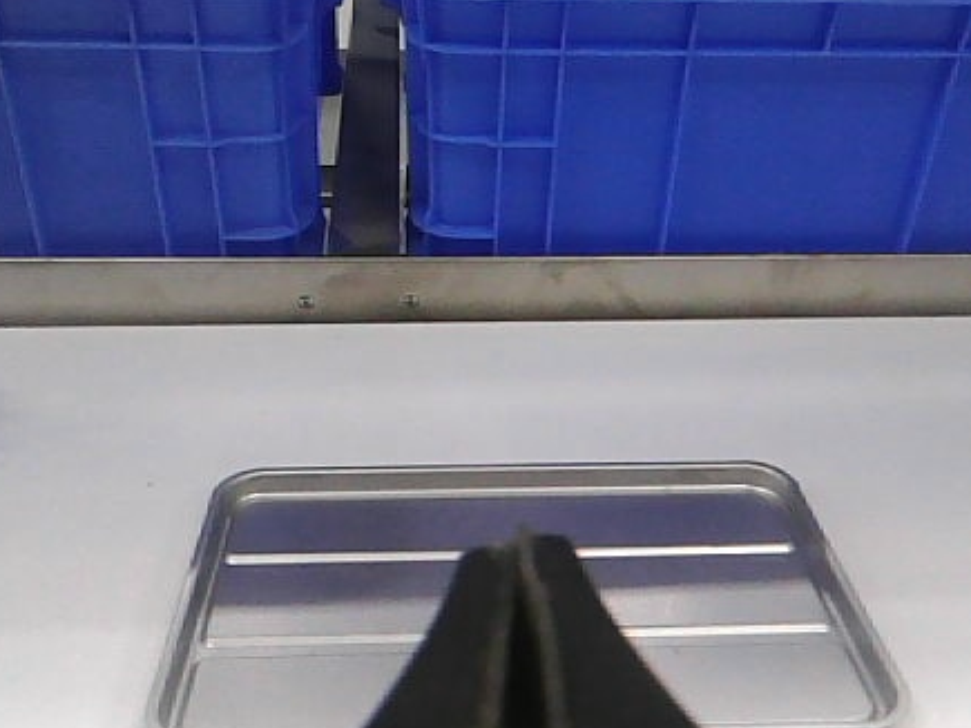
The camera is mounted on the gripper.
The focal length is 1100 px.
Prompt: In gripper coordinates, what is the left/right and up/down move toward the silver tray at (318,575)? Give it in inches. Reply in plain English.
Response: It's 2.8 inches to the left and 6.2 inches down in the gripper's frame.

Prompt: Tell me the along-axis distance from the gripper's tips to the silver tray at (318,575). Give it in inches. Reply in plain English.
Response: The silver tray is 9.8 inches ahead.

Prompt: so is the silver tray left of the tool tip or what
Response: yes

